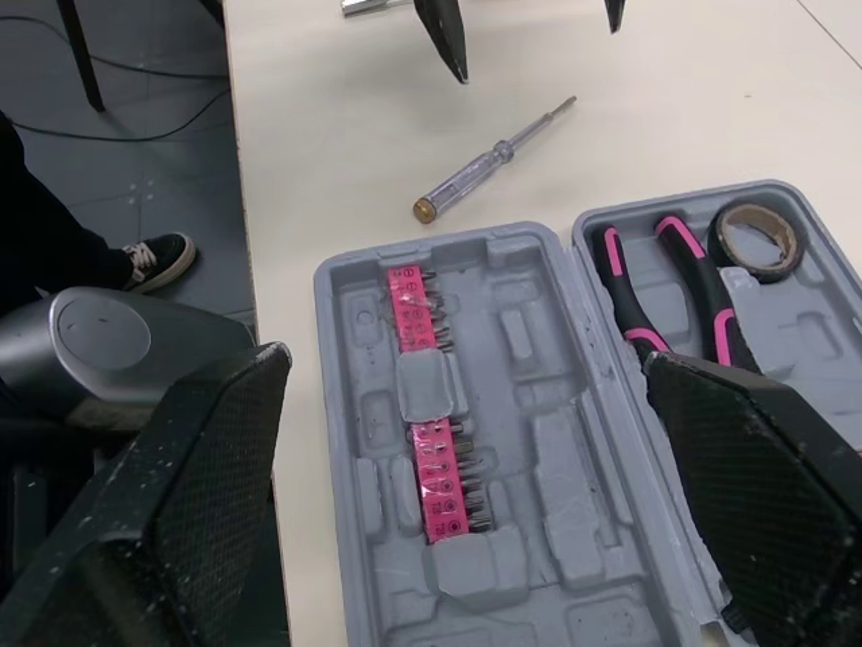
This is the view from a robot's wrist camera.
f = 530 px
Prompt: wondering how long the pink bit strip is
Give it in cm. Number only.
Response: 4.5

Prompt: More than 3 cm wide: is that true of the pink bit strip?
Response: No.

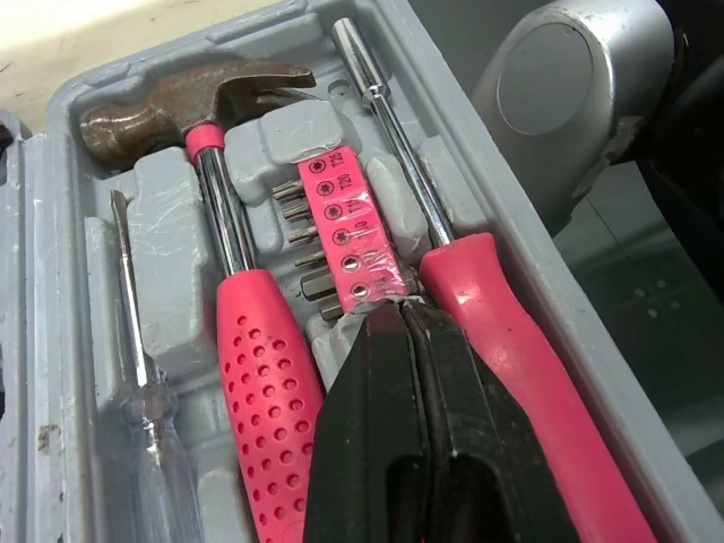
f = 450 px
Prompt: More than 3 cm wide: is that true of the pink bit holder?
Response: No.

